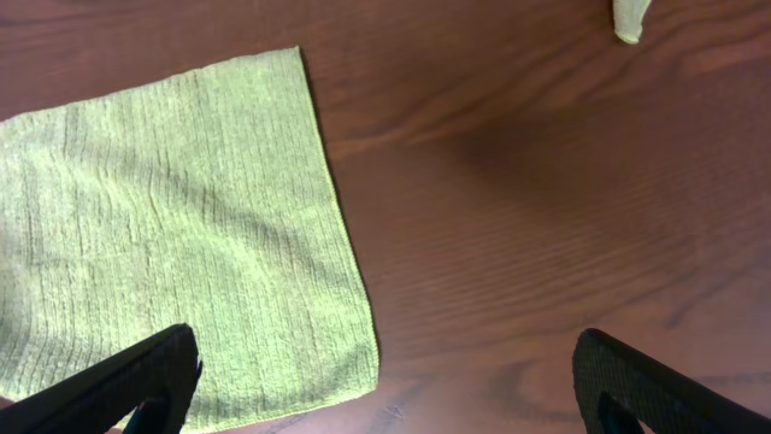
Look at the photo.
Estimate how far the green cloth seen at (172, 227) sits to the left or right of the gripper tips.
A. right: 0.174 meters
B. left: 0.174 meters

B. left: 0.174 meters

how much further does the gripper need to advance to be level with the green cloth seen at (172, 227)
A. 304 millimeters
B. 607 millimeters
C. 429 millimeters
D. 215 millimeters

D. 215 millimeters

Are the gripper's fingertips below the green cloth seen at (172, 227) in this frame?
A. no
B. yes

B. yes

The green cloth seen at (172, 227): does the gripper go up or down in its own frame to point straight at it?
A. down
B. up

A. down

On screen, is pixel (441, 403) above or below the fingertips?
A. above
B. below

B. below

